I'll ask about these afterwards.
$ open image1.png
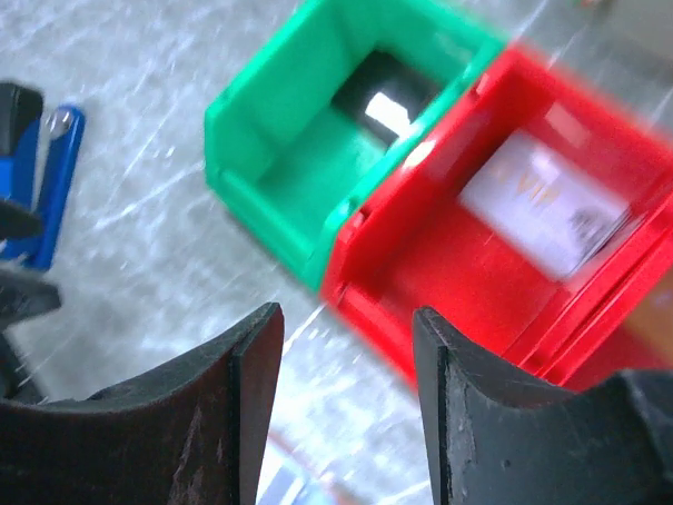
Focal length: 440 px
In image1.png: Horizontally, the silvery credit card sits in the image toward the right.
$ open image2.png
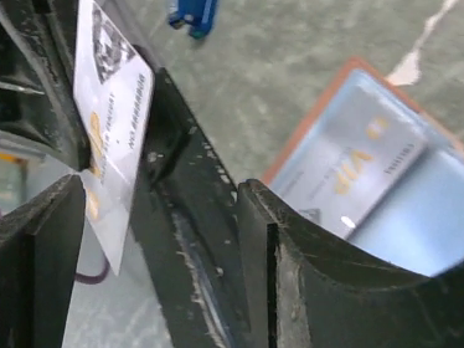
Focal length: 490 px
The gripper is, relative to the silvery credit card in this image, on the left.
